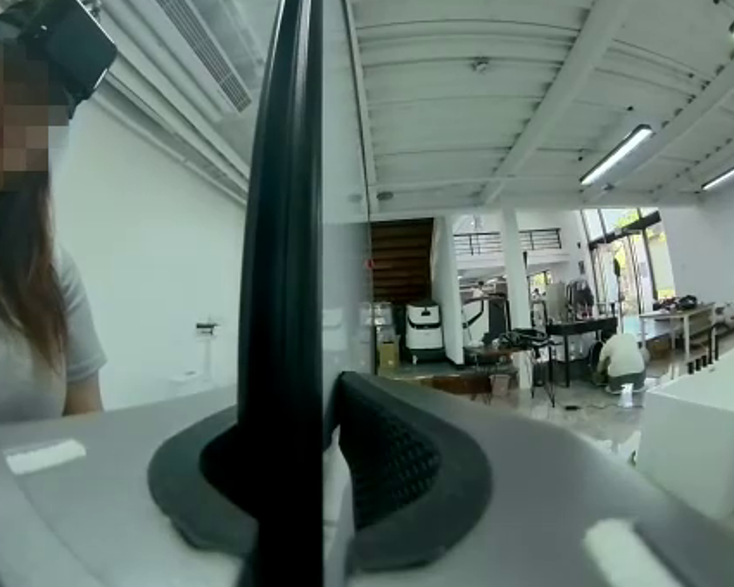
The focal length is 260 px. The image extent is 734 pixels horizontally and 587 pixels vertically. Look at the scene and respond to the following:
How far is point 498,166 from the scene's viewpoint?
2.565 metres

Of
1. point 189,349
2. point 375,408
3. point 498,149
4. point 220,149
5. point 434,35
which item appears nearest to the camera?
point 375,408

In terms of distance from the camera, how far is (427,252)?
14.938ft

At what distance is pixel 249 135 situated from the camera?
1.785 m

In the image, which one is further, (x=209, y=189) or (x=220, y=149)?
(x=209, y=189)

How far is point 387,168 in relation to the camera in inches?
101.58

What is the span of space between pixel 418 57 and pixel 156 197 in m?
2.071

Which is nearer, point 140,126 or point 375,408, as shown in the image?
point 375,408

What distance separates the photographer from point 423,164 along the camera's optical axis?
253.7 centimetres

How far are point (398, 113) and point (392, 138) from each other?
342 mm

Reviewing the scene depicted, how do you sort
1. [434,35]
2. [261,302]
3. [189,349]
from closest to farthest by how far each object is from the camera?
[261,302] < [434,35] < [189,349]

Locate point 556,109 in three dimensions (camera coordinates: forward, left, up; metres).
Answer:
(1.452, -1.478, 1.294)

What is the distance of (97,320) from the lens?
1079 mm

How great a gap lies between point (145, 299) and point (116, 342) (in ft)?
1.190

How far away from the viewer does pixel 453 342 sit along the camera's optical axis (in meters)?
3.603

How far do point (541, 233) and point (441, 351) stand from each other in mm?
2521

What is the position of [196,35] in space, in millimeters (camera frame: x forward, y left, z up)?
(782, 879, 1343)

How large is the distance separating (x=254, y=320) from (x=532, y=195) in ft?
13.414

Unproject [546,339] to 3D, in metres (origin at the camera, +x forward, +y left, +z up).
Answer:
(2.240, -1.665, -0.462)

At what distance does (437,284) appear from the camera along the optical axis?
13.470 feet

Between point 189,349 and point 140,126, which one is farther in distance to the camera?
point 189,349

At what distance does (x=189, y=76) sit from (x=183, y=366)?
2075mm

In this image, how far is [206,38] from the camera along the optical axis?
0.821 meters
